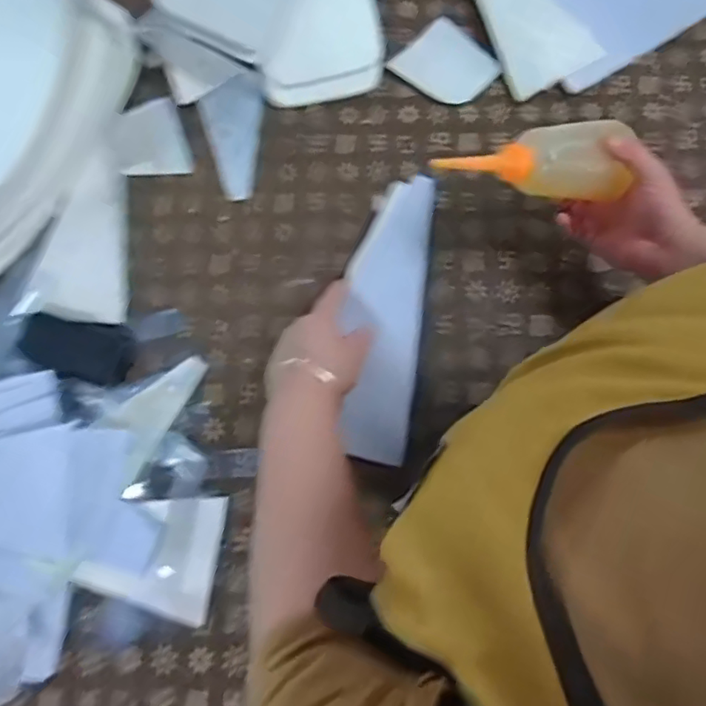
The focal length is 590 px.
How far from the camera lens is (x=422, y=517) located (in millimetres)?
269

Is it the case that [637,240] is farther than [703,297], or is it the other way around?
[637,240]

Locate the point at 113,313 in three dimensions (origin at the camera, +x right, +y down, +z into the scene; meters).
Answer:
(-0.242, -0.041, 0.616)

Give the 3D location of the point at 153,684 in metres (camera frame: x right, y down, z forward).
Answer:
(-0.173, 0.289, 0.547)

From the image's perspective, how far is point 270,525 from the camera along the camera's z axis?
383mm

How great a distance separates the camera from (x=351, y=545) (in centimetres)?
38.8

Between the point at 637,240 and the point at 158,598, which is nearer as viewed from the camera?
the point at 637,240

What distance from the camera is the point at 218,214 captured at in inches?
24.59

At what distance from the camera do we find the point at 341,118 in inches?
24.81

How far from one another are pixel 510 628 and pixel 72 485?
469 mm

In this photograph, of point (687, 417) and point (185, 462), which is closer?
point (687, 417)

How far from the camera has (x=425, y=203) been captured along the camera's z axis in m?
0.597

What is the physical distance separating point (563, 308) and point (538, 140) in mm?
172

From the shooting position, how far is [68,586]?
567mm

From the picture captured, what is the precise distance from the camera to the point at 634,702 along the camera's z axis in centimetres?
17.0

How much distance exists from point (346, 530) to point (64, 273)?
1.369 ft

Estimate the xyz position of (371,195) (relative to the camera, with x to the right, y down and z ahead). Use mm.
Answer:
(19, -166, 615)

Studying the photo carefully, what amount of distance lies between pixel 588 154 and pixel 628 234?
76 millimetres

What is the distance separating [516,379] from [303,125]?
0.443m

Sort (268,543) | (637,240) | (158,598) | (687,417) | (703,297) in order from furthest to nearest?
(158,598) > (637,240) > (268,543) > (703,297) > (687,417)

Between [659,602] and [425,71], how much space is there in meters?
0.585

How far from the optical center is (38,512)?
0.553m

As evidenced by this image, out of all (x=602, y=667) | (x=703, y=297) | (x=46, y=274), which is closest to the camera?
(x=602, y=667)
